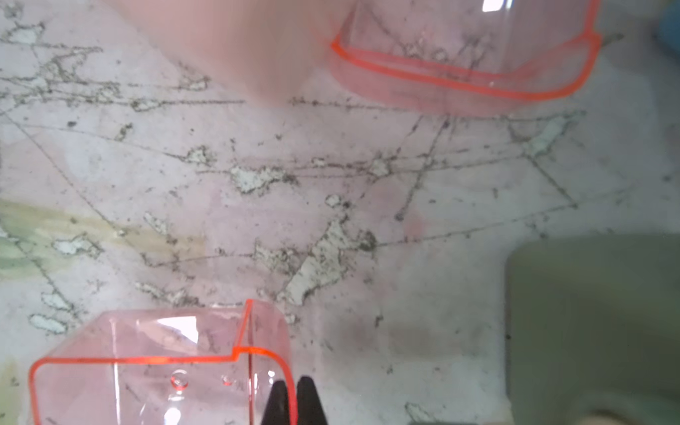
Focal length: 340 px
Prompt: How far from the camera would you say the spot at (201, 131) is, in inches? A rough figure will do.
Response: 4 inches

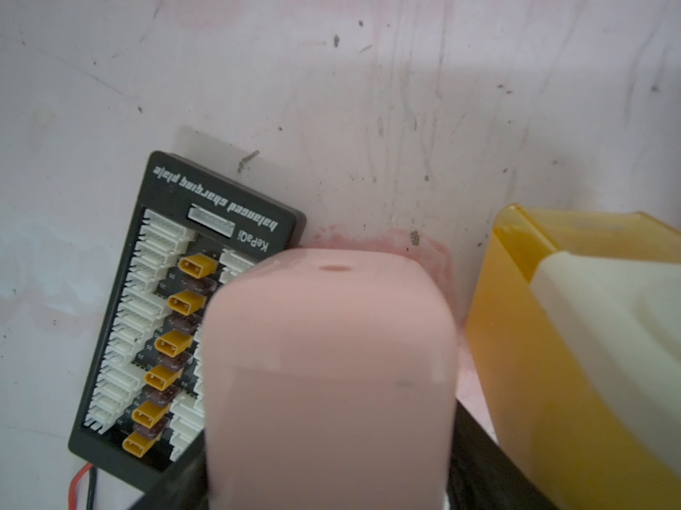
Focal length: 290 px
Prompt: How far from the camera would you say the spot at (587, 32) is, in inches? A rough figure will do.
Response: 4 inches

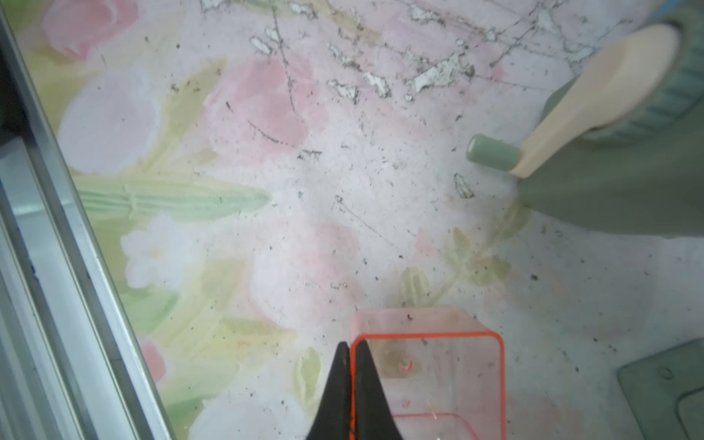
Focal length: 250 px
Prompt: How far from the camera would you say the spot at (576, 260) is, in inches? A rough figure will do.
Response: 5 inches

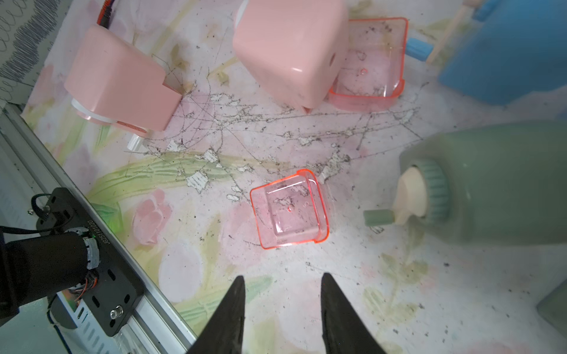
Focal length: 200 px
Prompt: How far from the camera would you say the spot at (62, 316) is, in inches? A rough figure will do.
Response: 11 inches

